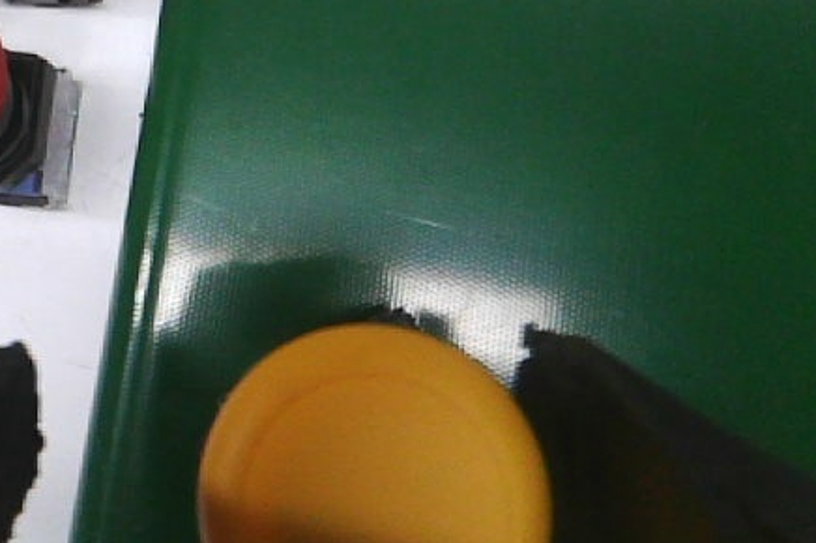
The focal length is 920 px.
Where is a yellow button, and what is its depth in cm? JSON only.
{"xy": [373, 493], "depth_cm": 10.3}
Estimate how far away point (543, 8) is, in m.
0.183
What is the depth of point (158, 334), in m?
0.180
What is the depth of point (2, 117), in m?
0.198
